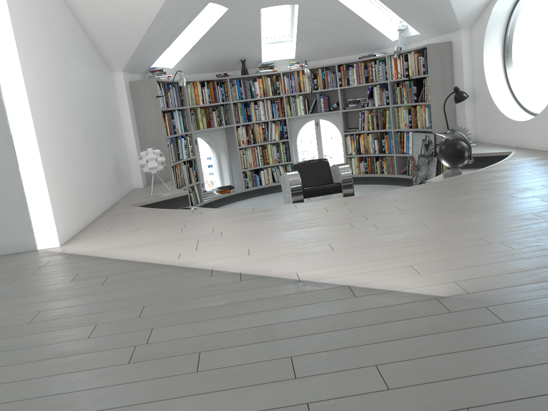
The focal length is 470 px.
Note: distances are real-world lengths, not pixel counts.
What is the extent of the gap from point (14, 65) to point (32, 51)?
0.99 ft

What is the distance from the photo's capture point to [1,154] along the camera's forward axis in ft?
11.2

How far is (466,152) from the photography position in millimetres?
4910

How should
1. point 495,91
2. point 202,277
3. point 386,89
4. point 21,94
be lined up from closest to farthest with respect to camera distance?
point 202,277, point 21,94, point 495,91, point 386,89

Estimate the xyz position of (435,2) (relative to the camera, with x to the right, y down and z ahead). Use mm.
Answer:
(1931, -2261, 5679)

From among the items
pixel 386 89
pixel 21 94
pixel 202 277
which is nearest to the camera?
pixel 202 277

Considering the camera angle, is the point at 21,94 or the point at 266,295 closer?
the point at 266,295

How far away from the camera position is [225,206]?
303 inches

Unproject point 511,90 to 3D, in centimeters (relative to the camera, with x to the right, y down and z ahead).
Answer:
(294, -124, 586)

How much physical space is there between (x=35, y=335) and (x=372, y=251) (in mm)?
1666

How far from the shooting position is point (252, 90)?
26.2ft

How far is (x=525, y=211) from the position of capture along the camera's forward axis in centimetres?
293

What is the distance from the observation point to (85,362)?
1756mm

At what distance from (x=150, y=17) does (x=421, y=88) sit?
4007 millimetres

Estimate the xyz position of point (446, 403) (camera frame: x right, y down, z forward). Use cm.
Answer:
(46, 57, 128)

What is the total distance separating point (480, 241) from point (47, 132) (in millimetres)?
3115

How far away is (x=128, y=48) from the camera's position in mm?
5419

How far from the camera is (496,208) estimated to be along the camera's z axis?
3.06 metres

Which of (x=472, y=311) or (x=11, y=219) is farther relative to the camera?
(x=11, y=219)

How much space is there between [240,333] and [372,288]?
2.06 ft

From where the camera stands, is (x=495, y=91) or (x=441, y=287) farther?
(x=495, y=91)

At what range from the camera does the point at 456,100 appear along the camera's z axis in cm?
600

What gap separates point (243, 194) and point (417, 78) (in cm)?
333
